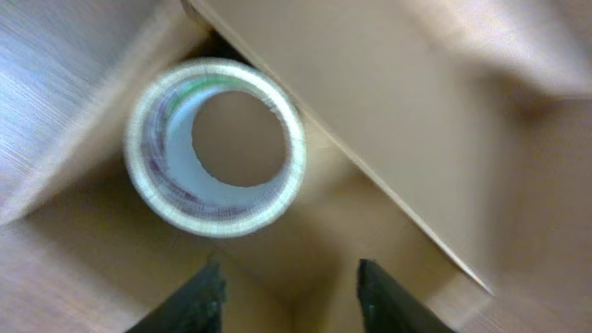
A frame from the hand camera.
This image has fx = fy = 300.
In this image, the white tape roll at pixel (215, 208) sits on the gripper's left.
